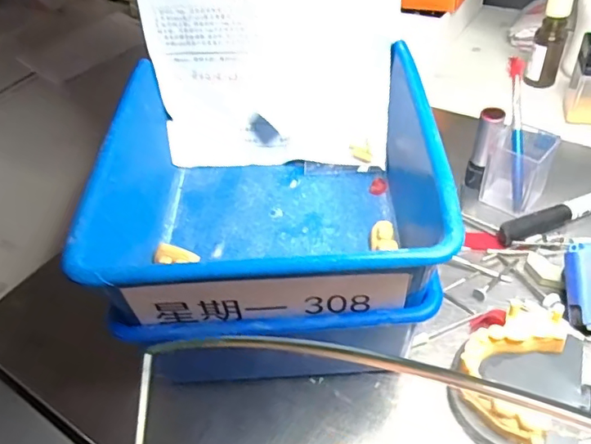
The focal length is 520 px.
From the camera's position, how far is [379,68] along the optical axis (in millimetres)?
318

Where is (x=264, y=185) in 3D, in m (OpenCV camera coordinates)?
(-0.020, -0.023, 0.325)

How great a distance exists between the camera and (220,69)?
0.331 meters

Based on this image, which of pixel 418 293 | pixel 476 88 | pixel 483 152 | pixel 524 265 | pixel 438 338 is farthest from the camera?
pixel 476 88

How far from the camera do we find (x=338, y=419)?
0.261 metres

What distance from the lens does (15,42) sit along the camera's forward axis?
2.465 ft

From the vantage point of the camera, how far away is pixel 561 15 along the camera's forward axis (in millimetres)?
433

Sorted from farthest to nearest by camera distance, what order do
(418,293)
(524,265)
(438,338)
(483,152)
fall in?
(483,152), (524,265), (438,338), (418,293)

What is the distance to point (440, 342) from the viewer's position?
287 mm

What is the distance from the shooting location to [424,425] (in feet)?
0.845

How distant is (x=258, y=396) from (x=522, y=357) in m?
0.140

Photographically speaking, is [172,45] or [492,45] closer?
[172,45]

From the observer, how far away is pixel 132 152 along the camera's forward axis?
11.26 inches

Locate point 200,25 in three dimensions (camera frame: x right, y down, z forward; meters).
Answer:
(-0.057, -0.118, 0.318)

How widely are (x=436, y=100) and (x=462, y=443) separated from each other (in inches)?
12.61

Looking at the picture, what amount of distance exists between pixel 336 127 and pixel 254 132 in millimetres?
54

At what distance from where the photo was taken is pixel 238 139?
0.343 m

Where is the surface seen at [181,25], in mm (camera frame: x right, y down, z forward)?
(-70, -119, 319)

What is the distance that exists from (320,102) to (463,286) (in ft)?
0.472

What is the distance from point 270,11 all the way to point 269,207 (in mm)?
117

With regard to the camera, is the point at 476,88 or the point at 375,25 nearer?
the point at 375,25

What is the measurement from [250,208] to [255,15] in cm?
11.5

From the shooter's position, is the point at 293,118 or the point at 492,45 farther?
the point at 492,45
